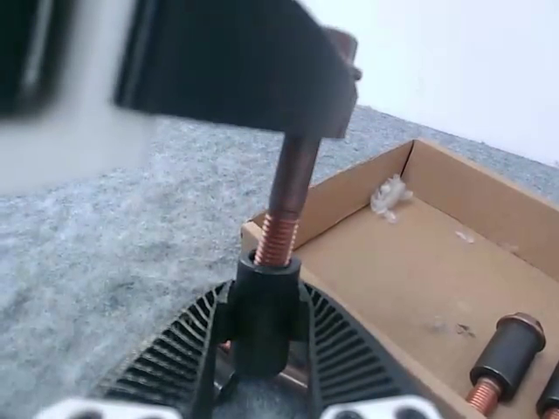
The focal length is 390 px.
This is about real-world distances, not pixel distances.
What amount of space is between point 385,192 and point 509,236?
3.10 inches

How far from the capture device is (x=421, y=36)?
1.267ft

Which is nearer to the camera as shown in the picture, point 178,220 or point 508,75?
point 178,220

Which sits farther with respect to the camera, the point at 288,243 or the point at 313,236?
the point at 313,236

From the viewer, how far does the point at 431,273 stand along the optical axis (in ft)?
0.73

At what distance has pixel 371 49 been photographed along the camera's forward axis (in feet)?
1.37

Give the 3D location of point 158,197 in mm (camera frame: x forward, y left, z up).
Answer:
(250, 83, 8)

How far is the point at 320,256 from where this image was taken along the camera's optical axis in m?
0.22

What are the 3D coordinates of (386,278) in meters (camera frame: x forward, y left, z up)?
(0.215, -0.053, -0.037)

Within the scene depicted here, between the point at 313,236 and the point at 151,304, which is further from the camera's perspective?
the point at 313,236

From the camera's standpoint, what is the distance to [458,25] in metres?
0.36

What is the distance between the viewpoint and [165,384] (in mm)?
80

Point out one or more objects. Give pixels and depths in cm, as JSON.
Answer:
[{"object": "black sleeve", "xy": [264, 305], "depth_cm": 10.9}]

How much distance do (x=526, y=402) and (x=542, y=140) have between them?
289 millimetres

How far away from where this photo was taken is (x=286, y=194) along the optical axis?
0.10 meters

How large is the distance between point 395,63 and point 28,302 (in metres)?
0.38

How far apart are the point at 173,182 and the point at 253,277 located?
0.576ft

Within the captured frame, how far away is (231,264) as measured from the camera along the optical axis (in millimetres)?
209
